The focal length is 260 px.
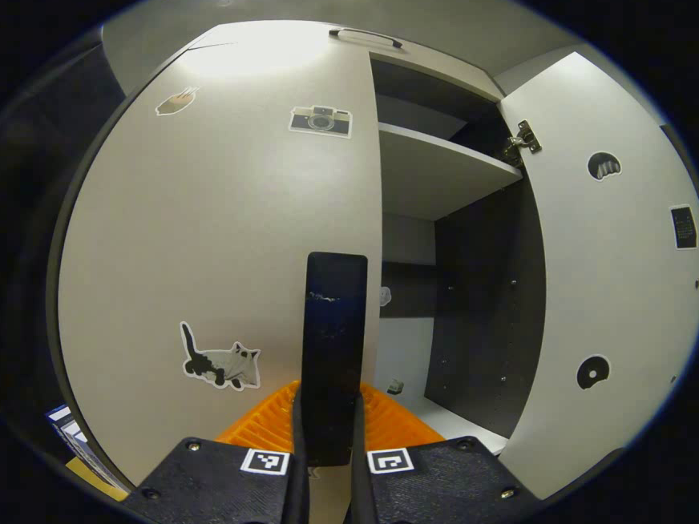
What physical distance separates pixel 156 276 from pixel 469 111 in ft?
1.38

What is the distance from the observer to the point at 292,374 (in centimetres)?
14.3

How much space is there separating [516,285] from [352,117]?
0.910 ft

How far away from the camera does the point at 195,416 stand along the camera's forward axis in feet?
0.39

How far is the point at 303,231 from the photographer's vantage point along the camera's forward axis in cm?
16.0

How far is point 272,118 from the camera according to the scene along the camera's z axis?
0.557 ft

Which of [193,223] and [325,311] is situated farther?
[193,223]

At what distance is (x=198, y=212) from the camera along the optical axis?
0.14 metres

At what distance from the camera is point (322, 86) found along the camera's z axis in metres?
0.19

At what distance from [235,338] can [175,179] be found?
0.13m

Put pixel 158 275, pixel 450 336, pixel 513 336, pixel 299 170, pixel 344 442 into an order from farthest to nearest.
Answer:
1. pixel 450 336
2. pixel 513 336
3. pixel 299 170
4. pixel 158 275
5. pixel 344 442

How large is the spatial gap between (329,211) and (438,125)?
32.3 centimetres

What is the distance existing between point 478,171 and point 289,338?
0.876ft

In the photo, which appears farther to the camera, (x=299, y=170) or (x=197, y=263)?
(x=299, y=170)

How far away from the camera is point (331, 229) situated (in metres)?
0.17

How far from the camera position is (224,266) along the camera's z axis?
0.14 m

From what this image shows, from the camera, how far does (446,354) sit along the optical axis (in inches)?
16.99

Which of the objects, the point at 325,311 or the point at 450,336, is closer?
the point at 325,311

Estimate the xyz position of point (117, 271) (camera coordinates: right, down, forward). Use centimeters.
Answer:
(-15.6, 0.5, 12.0)

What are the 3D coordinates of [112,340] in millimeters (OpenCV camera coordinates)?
(-160, 61, 110)

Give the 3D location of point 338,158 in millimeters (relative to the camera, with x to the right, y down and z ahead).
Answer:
(-7, -88, 176)

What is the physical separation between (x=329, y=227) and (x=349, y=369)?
3.91 inches

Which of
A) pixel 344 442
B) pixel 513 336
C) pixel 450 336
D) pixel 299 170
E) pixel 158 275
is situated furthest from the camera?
pixel 450 336
